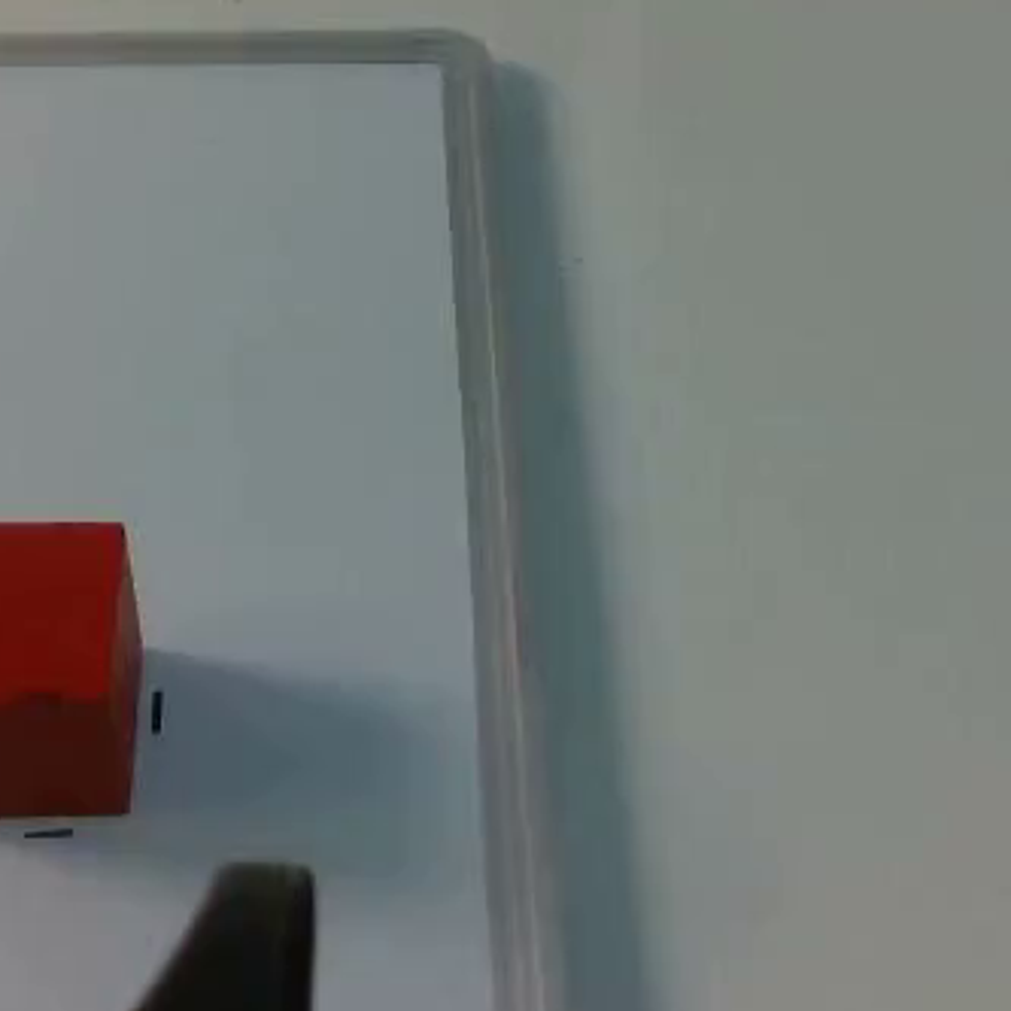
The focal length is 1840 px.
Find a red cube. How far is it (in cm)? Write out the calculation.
Pixel: (7, 684)
Edges: (7, 523), (7, 815)
Span in the image = 815 - 523 = 292 px
True span ≈ 6.7 cm
Distance from the camera = focal length × true span / span in the image = 1840 × 6.7 / 292 = 42.2 cm
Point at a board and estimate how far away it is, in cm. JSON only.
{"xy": [162, 289], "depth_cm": 54.9}
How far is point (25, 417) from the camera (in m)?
0.514
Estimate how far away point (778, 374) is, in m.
0.536
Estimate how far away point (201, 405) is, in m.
0.517
